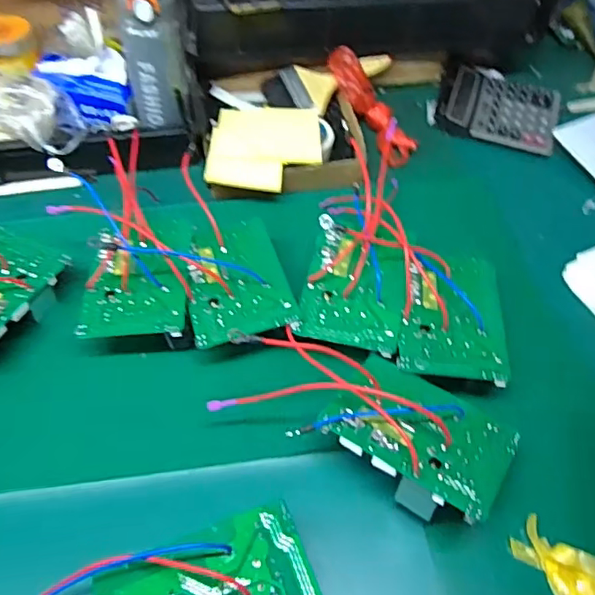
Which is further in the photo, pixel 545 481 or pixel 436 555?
pixel 545 481

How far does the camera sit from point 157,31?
27.07 inches

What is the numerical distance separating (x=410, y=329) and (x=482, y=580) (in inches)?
9.35

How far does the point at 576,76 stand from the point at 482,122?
1.168 ft

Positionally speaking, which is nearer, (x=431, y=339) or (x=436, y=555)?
(x=436, y=555)

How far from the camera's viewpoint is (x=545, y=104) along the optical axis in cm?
88.7

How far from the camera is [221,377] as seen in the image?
0.607 metres

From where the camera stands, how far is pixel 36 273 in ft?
2.044

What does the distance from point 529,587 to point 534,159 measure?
0.608 metres

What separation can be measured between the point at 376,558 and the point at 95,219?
1.610 ft

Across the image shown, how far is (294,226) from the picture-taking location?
673 millimetres

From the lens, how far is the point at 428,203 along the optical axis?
0.750 metres

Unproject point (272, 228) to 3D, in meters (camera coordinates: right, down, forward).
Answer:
(-0.030, -0.082, 0.670)

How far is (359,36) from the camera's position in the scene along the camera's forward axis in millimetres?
868

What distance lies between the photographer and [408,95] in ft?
3.116

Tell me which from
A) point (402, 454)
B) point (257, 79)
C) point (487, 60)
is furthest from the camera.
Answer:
point (487, 60)

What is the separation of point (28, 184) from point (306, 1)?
479mm

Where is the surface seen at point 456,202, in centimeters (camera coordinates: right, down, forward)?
(21.6, -12.9, 75.7)

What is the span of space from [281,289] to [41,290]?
0.264 metres

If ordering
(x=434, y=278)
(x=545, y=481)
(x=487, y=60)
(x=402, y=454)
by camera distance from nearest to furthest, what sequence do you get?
(x=402, y=454), (x=545, y=481), (x=434, y=278), (x=487, y=60)

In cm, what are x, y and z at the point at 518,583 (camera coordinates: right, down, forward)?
(19.3, 25.1, 48.8)

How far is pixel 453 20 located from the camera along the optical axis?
0.875 m

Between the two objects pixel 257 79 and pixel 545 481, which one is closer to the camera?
pixel 545 481
